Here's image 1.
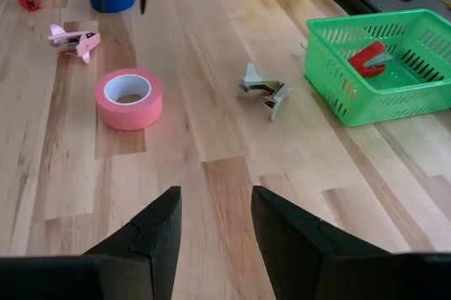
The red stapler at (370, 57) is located 277 mm from the end effector's fingertips.
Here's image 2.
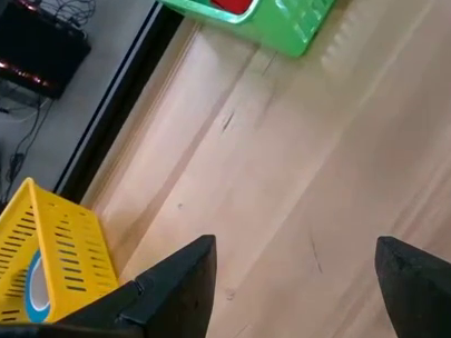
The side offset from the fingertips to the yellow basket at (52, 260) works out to 141 mm to the left.
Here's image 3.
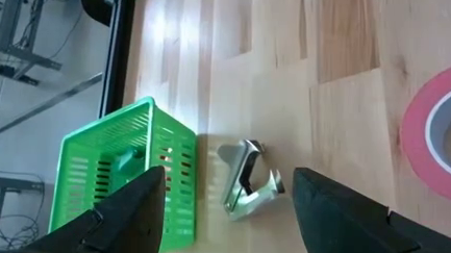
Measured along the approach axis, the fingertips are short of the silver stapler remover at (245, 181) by 96 mm.
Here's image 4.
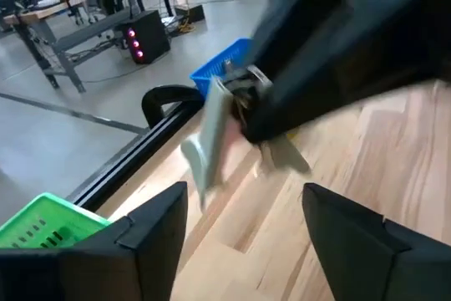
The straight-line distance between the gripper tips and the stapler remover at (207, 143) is 29 mm.
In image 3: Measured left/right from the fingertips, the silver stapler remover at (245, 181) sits 14 mm to the right.
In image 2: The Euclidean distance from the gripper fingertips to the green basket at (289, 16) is 127 mm.
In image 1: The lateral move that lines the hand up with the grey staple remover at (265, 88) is 60 mm to the right.
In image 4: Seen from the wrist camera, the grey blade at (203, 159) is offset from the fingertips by 17 mm to the left.
